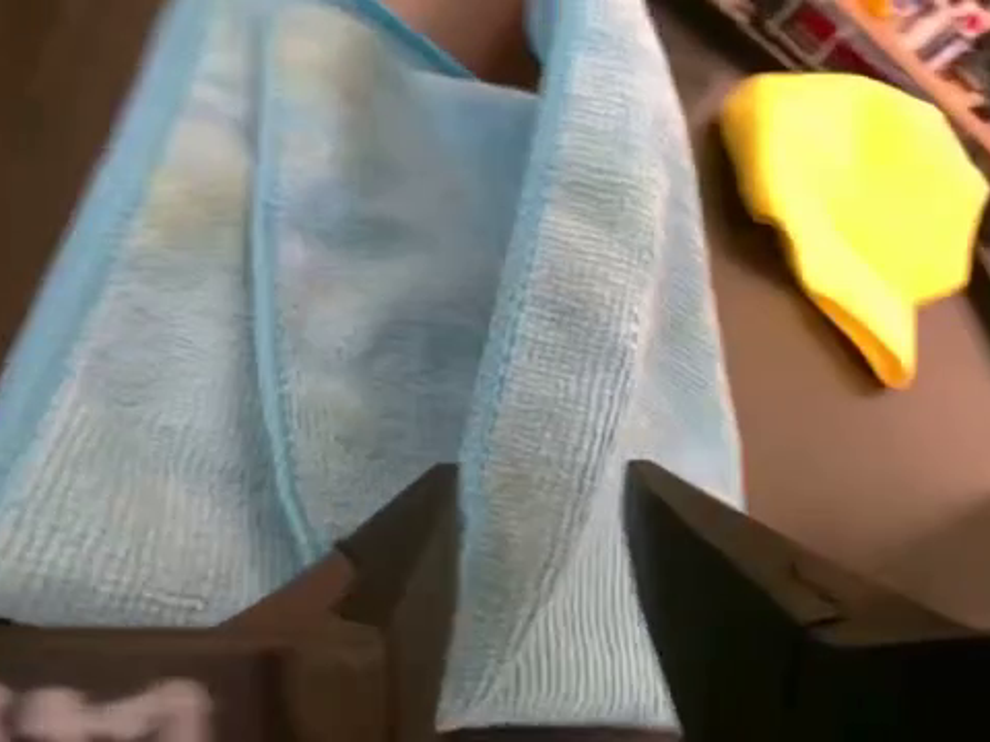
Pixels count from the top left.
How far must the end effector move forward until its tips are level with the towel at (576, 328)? 1.5 inches ahead.
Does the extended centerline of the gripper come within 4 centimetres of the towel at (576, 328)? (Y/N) Y
